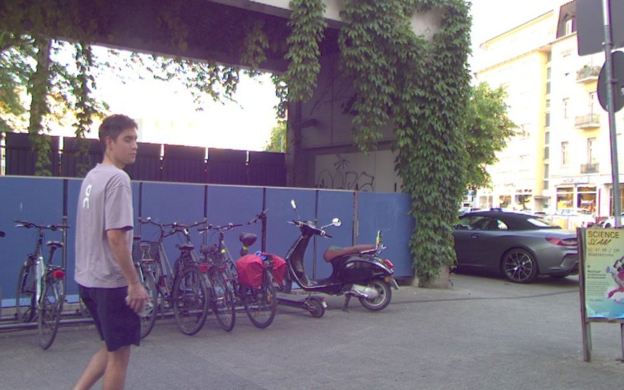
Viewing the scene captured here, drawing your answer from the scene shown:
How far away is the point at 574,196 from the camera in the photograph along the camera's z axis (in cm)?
6207

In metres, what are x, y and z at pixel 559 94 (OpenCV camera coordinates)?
(23.06, -9.09, 63.55)

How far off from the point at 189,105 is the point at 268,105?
6667 millimetres

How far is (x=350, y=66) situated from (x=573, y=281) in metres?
5.21

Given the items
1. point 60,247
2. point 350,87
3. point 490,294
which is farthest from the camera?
point 350,87

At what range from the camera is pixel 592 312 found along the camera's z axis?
21.7 feet

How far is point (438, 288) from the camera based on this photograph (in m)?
10.9

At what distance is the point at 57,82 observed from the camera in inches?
1009

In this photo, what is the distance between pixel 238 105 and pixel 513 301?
447 inches

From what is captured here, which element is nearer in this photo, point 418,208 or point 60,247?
point 60,247

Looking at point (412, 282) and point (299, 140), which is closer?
point (412, 282)

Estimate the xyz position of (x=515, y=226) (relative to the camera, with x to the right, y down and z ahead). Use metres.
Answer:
(4.06, 0.60, 13.39)

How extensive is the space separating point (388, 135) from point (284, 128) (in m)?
3.79

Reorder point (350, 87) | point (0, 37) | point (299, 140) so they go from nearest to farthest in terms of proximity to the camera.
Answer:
1. point (0, 37)
2. point (350, 87)
3. point (299, 140)

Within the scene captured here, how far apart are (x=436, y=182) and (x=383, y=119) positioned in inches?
64.8

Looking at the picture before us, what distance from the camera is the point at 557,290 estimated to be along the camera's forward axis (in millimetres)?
11860

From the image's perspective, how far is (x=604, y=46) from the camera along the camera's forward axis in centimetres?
689

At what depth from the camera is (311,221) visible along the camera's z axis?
33.3ft

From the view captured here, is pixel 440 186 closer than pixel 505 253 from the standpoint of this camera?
Yes

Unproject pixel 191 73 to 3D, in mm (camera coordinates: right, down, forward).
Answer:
(-3877, -3730, 20053)

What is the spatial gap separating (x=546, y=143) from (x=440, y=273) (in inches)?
2239

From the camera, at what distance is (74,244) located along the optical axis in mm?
3383

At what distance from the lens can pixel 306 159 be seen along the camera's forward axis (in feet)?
47.4
